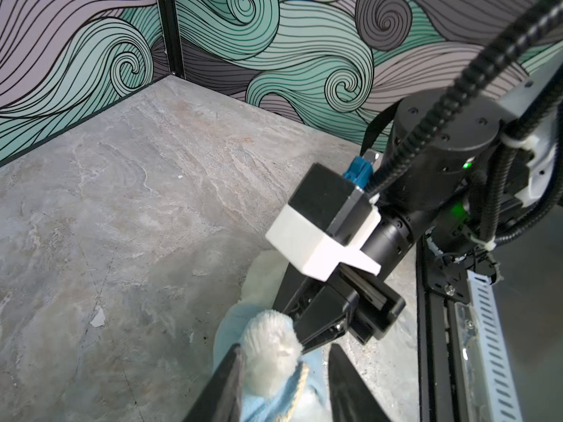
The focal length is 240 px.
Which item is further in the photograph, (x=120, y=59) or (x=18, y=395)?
(x=120, y=59)

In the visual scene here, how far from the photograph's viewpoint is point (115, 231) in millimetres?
363

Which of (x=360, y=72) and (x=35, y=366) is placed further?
(x=360, y=72)

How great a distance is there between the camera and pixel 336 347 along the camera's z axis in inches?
3.46

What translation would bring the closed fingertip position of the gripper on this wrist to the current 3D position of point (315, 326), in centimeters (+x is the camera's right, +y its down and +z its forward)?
(2.2, 2.1, 6.7)

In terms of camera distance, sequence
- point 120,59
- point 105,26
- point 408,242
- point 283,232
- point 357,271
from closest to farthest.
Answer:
1. point 283,232
2. point 357,271
3. point 408,242
4. point 105,26
5. point 120,59

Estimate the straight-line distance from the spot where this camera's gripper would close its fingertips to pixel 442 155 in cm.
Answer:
13.5

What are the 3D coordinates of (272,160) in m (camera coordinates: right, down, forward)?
(-0.021, -0.103, 0.525)

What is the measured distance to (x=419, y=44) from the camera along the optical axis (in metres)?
0.522

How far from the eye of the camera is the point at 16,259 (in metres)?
0.316

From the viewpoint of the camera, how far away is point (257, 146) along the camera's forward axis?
1.795 ft

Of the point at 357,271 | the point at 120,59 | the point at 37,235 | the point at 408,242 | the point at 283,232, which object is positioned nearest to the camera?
the point at 283,232

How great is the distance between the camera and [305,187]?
0.384 feet

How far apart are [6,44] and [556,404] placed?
964 millimetres

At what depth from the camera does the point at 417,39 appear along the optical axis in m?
0.517

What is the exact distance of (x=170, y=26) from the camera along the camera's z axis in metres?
0.667

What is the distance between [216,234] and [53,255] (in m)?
0.215

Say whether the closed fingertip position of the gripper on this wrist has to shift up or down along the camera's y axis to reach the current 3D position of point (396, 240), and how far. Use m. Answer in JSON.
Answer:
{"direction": "up", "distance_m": 0.031}

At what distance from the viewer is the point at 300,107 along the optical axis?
0.696 meters

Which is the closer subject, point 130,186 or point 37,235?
point 37,235

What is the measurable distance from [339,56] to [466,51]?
0.267 metres

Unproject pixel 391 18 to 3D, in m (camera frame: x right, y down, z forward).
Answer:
(0.234, -0.384, 0.511)

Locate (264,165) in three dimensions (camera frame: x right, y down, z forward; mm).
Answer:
(-37, -89, 509)

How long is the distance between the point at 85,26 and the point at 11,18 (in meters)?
0.123

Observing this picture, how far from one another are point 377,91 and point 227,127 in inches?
15.27

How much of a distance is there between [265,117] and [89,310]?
0.519 meters

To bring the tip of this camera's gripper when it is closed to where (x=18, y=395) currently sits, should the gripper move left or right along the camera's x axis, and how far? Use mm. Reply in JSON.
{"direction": "left", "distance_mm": 264}
